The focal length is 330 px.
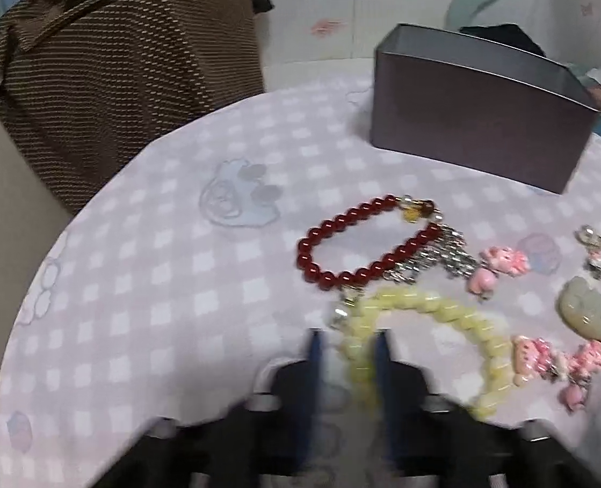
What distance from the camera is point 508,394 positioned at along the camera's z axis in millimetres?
102

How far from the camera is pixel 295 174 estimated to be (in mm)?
199

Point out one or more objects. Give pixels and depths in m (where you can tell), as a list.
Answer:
- dark red bead bracelet (363, 242)
- open grey box (477, 108): 0.158 m
- round checked table (144, 290): 0.155 m
- yellow bead bracelet (455, 322)
- pale green pendant (589, 314): 0.110 m

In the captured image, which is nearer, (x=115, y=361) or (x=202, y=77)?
(x=115, y=361)

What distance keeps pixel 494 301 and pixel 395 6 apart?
4.243ft

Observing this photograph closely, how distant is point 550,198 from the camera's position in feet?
0.55

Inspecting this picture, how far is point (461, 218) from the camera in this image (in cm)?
16.4

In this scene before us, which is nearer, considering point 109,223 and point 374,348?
point 374,348

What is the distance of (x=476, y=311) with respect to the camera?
0.13 meters

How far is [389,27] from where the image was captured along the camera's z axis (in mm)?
1055

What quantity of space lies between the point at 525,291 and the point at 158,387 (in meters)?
0.17

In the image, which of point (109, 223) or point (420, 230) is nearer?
point (420, 230)

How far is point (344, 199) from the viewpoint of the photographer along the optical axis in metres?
0.18

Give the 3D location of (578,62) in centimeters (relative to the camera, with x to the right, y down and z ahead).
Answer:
(131.0, -94.1, 99.5)

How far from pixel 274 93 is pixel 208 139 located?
0.08 meters

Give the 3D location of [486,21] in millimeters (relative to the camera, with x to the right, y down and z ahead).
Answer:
(712, -934, 960)

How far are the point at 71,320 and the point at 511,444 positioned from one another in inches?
7.91

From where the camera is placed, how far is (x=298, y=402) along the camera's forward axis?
3.19 inches
